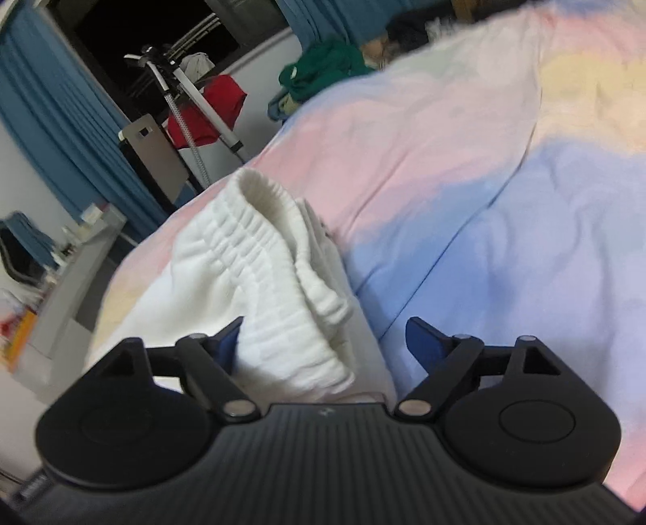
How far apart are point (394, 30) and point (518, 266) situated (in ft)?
4.531

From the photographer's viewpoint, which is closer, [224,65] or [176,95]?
[176,95]

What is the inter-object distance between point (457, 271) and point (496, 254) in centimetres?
3.0

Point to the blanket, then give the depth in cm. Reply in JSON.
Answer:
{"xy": [504, 226], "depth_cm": 19.5}

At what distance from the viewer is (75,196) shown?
153.0 cm

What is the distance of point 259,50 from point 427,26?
899 millimetres

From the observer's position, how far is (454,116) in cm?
33.3

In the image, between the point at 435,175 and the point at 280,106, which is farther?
the point at 280,106

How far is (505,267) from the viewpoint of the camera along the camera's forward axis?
17.4 centimetres

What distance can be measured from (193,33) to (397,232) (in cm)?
209.7

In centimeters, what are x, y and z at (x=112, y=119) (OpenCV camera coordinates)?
(-133.0, -81.4, 135.0)

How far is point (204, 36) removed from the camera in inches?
59.54

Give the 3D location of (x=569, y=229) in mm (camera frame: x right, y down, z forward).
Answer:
(163, -16, 159)

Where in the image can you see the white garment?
(226, 259)

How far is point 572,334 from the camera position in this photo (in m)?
0.118

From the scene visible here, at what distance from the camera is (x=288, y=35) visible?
1.329m

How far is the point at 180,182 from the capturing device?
1.170 m

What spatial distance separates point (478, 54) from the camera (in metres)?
0.398

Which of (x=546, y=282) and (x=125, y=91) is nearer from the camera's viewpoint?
(x=546, y=282)
